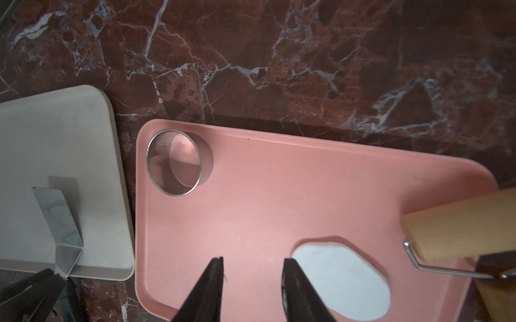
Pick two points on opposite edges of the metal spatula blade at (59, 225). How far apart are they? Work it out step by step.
Physical size ≈ 12.9 cm
Edge pixels: (49, 188), (72, 268)
Apparent size = sqrt((72 - 49)^2 + (268 - 188)^2) = 83 px
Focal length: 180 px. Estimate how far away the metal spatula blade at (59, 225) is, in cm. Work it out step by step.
Depth = focal length * physical size / apparent size = 180 * 12.9 / 83 = 28.0 cm
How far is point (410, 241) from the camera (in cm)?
16.7
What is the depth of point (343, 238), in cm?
20.6
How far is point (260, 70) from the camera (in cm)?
20.5
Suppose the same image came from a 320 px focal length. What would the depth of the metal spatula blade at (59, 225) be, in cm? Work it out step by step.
Depth = focal length * physical size / apparent size = 320 * 12.9 / 83 = 49.7 cm
